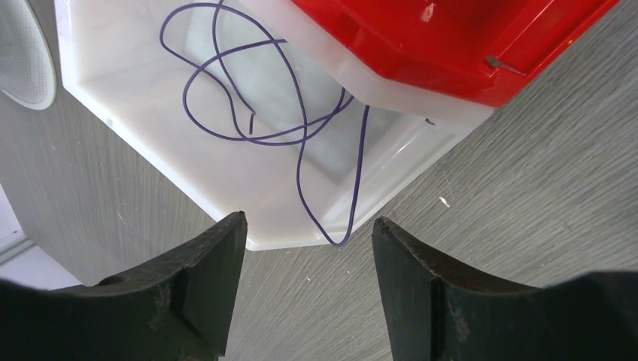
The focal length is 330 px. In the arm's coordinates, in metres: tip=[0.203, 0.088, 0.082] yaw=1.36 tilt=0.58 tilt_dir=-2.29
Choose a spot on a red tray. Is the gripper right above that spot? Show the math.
Red tray: at (451, 45)
Going straight down, the gripper lands at: (343, 184)
Error right in the image ≈ 0.042 m
Error up in the image ≈ 0.077 m
Image right, in the arm's axes = (cos(yaw), sin(yaw)) = (cos(1.36), sin(1.36)) = (0.209, 0.978)
Image up, in the arm's axes = (-sin(yaw), cos(yaw)) = (-0.978, 0.209)
Move = error right × image right + error up × image up = 0.042 × (0.209, 0.978) + 0.077 × (-0.978, 0.209) = (-0.067, 0.057) m
New position = tip + move = (0.203, 0.088) + (-0.067, 0.057) = (0.136, 0.145) m
Distance to move = √((-0.067)² + 0.057²) = 0.088 m
Lined up (within 0.02 m)? 0.088 ≥ 0.02, so no
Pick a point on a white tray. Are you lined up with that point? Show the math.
White tray: at (150, 135)
Going straight down, the gripper lands at: (343, 184)
Error right in the image ≈ -0.100 m
Error up in the image ≈ 0.021 m
Image right, in the arm's axes = (cos(yaw), sin(yaw)) = (cos(1.36), sin(1.36)) = (0.209, 0.978)
Image up, in the arm's axes = (-sin(yaw), cos(yaw)) = (-0.978, 0.209)
Move = error right × image right + error up × image up = -0.100 × (0.209, 0.978) + 0.021 × (-0.978, 0.209) = (-0.041, -0.093) m
New position = tip + move = (0.203, 0.088) + (-0.041, -0.093) = (0.162, -0.005) m
Distance to move = √((-0.041)² + (-0.093)²) = 0.102 m
Lined up (within 0.02 m)? 0.102 ≥ 0.02, so no
